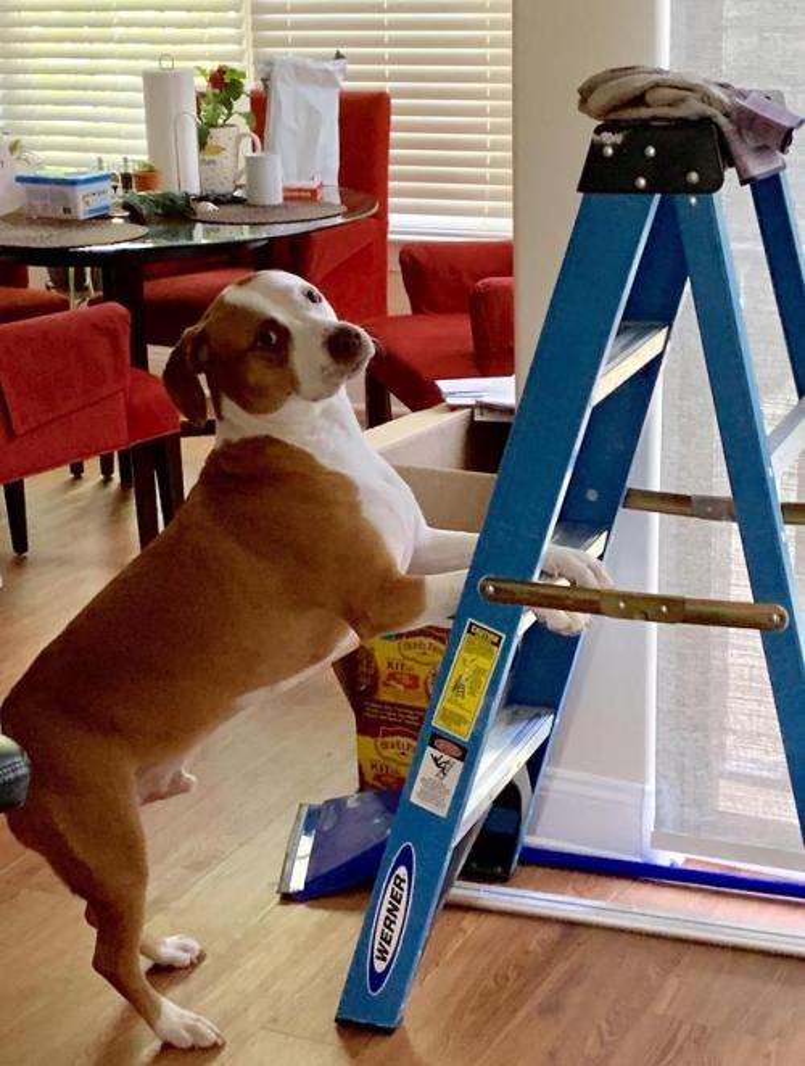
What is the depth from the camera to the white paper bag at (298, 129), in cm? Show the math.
Opposite edges: (301, 56), (294, 185)
Actual span across the line of sight: about 36.2 cm
Apparent span = sqrt((301 - 294)^2 + (185 - 56)^2) = 129 px
Focal length: about 1590 px
Distance = focal length * actual span / apparent span = 1590 * 36.2 / 129 = 446.2 cm
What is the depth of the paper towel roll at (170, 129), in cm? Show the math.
Opposite edges: (168, 66), (174, 192)
Actual span across the line of sight: about 34.1 cm
Apparent span = sqrt((174 - 168)^2 + (192 - 66)^2) = 126 px
Distance = focal length * actual span / apparent span = 1590 * 34.1 / 126 = 430.3 cm
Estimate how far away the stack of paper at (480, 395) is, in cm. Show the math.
Opposite edges: (440, 395), (515, 393)
Actual span across the line of sight: about 13.7 cm
Apparent span = sqrt((515 - 440)^2 + (395 - 393)^2) = 75 px
Distance = focal length * actual span / apparent span = 1590 * 13.7 / 75 = 290.4 cm
